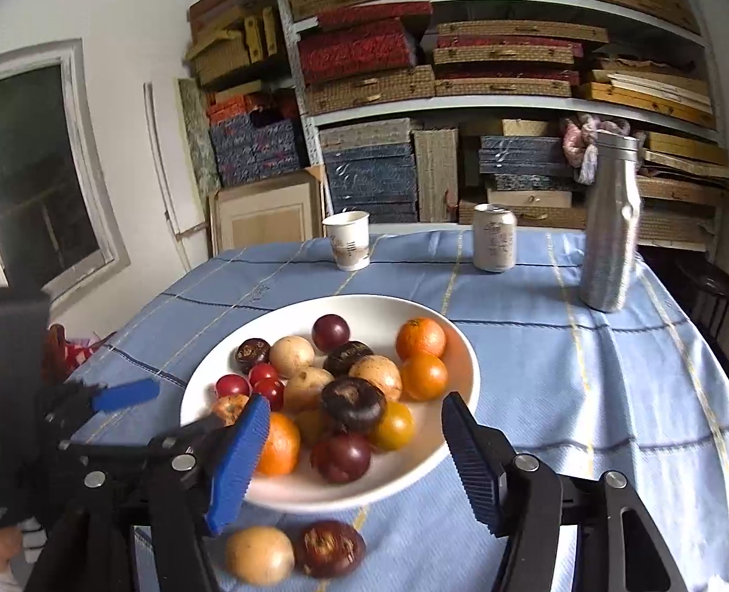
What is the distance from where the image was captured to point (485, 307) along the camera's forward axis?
0.378m

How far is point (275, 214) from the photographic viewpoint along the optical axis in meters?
1.412

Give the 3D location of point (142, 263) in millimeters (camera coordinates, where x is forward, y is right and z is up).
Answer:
(1249, -1012, 165)

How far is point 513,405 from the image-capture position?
241 millimetres

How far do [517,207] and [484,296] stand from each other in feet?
3.121

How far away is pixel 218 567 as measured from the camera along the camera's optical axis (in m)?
0.145

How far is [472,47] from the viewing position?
2.976ft

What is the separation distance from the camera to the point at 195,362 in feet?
1.200

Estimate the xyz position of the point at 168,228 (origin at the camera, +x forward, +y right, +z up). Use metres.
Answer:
(1.362, -0.945, 0.339)

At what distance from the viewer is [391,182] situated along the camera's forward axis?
132.6cm

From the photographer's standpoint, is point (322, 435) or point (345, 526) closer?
point (345, 526)

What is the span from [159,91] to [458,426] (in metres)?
1.792

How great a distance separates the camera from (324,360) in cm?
32.4

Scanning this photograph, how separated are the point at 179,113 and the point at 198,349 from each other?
59.68 inches

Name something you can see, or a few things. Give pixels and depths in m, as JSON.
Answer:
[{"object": "tan fruit", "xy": [260, 553], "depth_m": 0.136}, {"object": "white plate", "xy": [457, 346], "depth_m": 0.277}, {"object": "tall metal bottle", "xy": [611, 223], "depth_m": 0.286}, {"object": "dark brown fruit", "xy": [332, 548], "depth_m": 0.147}, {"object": "paper cup", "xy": [350, 239], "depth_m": 0.505}]

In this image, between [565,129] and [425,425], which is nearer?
[425,425]

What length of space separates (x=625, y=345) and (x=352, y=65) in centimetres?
122.8

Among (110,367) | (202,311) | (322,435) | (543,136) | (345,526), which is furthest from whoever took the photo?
(543,136)
